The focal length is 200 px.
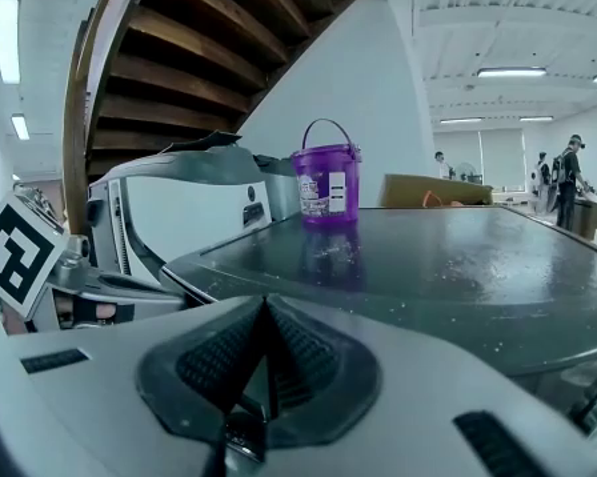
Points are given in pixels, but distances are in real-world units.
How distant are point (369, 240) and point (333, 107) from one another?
1397 millimetres

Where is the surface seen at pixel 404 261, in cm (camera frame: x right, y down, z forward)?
(12.2, 3.0, 22.7)

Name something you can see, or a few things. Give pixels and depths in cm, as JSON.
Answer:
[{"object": "purple lidded bucket", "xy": [325, 172], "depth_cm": 40.8}, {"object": "wooden stair underside", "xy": [241, 19], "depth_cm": 73.0}]

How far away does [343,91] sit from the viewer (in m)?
1.240

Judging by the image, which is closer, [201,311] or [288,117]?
[201,311]

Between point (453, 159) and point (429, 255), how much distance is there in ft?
19.432

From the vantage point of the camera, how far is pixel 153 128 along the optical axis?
3.791 ft

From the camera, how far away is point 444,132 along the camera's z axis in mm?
4219

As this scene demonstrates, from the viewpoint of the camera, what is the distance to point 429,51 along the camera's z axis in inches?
69.73

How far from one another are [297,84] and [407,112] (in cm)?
87.2

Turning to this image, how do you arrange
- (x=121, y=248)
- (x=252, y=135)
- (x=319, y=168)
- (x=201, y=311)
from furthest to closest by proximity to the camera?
(x=252, y=135) → (x=121, y=248) → (x=319, y=168) → (x=201, y=311)

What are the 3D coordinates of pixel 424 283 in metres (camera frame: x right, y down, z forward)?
(0.119, 0.045, 0.181)

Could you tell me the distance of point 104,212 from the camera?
0.492 m

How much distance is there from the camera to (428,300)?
0.549 ft

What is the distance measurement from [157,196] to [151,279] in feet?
0.777

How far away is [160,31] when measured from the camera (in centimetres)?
52.9

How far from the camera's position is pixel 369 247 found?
0.951 feet
